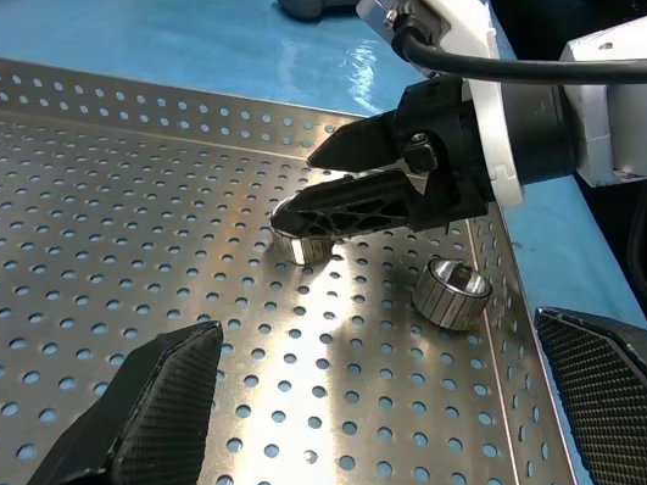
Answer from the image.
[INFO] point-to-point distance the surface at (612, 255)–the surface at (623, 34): 17.3cm
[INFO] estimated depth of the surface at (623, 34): 15.9cm
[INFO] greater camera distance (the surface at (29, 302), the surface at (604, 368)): the surface at (29, 302)
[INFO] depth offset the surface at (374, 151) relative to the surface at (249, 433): 5.3cm
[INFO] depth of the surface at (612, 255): 29.3cm
